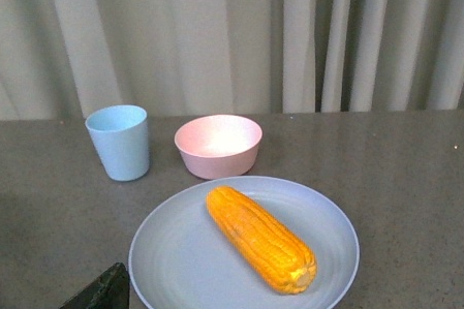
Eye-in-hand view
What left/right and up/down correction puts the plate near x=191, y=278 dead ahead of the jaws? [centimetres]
7.9 cm left, 21.3 cm down.
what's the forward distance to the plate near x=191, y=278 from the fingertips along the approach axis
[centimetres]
22.2 cm.
